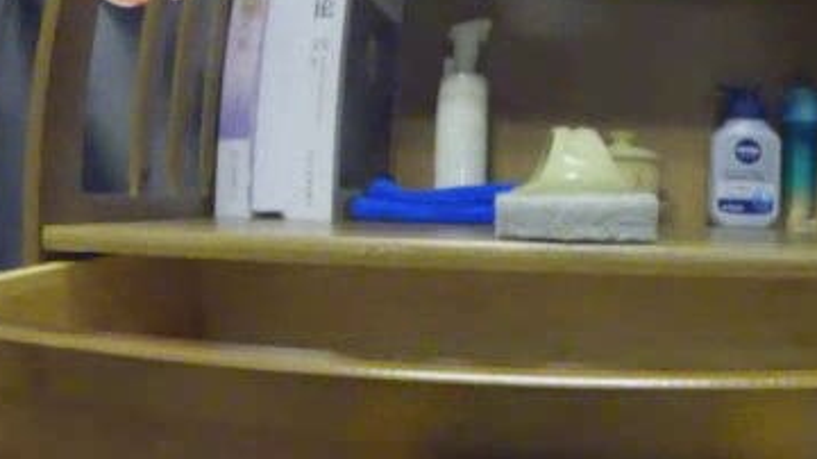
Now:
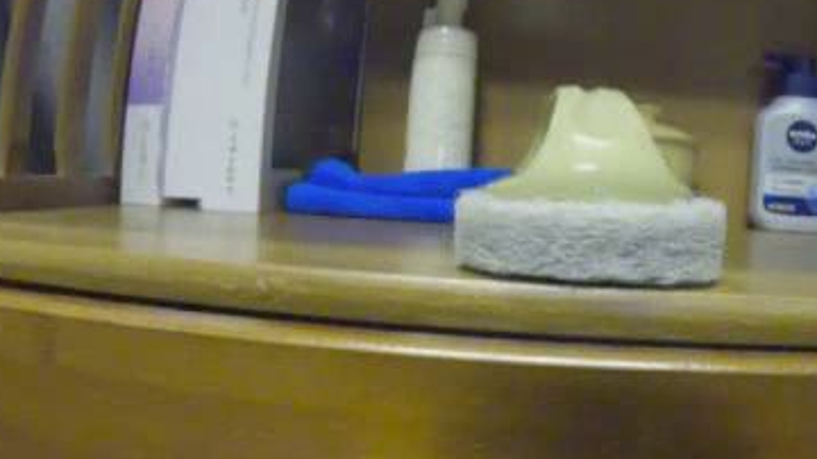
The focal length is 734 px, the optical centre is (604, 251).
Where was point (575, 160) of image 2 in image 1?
[565, 172]
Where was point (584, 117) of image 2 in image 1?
[570, 144]
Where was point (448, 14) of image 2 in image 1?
[463, 63]
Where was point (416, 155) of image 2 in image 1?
[443, 175]
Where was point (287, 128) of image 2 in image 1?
[348, 156]
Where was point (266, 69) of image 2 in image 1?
[334, 111]
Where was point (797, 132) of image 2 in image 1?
[743, 148]
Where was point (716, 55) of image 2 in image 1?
[676, 87]
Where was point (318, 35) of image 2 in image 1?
[365, 82]
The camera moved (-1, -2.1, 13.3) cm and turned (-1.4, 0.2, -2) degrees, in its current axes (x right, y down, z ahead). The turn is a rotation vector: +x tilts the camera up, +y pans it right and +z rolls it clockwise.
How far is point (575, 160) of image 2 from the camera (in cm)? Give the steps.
Same point in image 1: (565, 172)
Lens distortion: too large to triangulate
Depth by eye ~ 17.9 cm
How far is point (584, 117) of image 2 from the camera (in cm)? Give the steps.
Same point in image 1: (570, 144)
Lens distortion: too large to triangulate
Depth by eye ~ 19.0 cm
